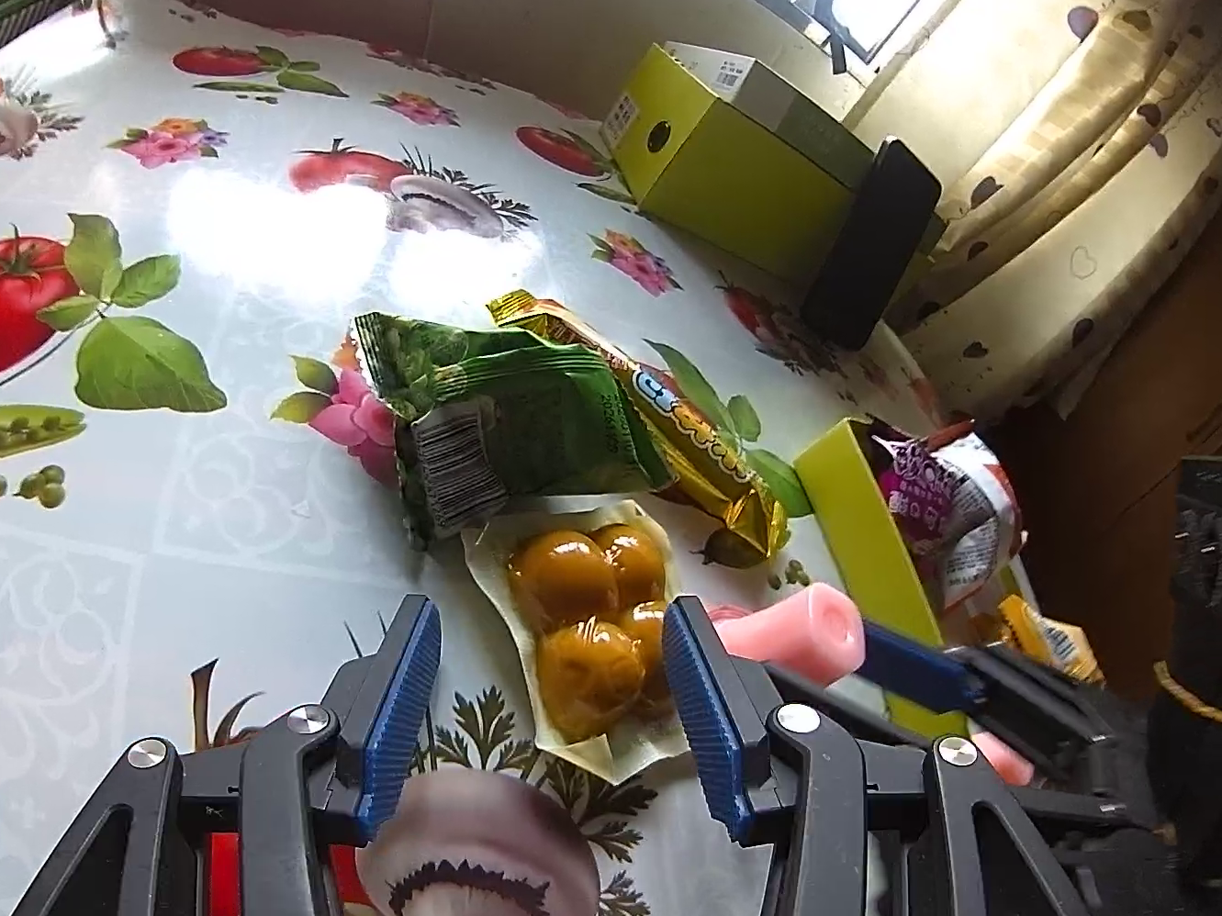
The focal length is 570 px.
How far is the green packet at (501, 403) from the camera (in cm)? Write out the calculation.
Real size ≈ 5.9 cm
Edges: (397, 428), (614, 378)
Apparent size = √((614 − 397)² + (428 − 378)²) = 223 px
Distance = focal length × real size ÷ apparent size = 570 × 5.9 ÷ 223 = 15.1 cm
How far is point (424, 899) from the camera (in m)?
0.090
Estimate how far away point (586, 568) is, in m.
0.134
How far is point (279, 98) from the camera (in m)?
0.240
